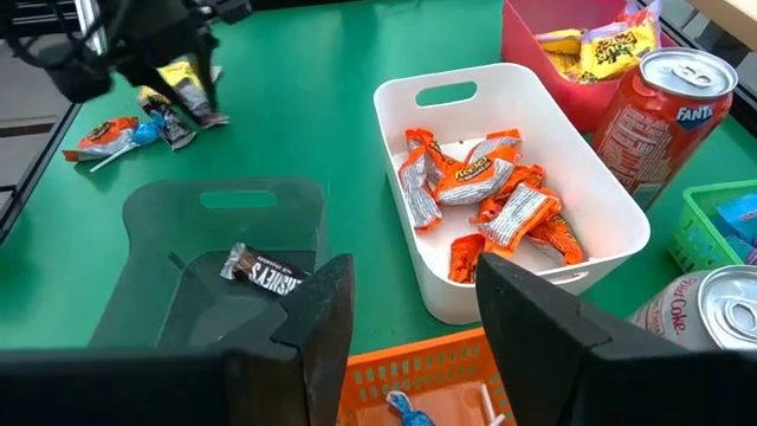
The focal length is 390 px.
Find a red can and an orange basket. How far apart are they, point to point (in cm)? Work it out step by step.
Red can: at (671, 101), depth ~ 23.7 cm
Orange basket: at (438, 368), depth ~ 22.7 cm
Offset across the image ~ 21.8 cm
Depth offset = 23.7 - 22.7 = 1.0 cm
Total distance = sqrt(offset across the image**2 + depth offset**2) = sqrt(21.8**2 + 1.0**2) = 21.8 cm
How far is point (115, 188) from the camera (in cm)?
37.6
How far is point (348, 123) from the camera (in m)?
0.419
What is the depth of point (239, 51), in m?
0.522
